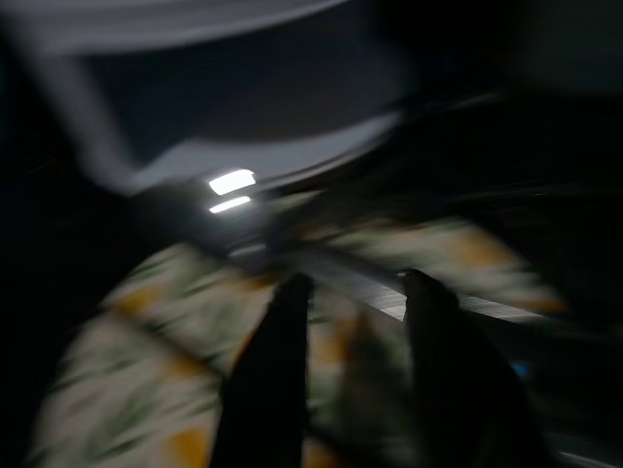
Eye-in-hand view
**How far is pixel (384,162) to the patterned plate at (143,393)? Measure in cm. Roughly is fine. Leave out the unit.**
16

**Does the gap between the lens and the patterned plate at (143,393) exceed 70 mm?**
Yes.

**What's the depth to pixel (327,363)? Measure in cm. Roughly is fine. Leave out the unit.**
14

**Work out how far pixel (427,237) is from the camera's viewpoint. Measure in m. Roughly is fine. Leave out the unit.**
0.18

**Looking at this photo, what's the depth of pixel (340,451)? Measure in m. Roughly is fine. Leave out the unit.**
0.13

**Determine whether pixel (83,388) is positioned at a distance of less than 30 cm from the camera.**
Yes.

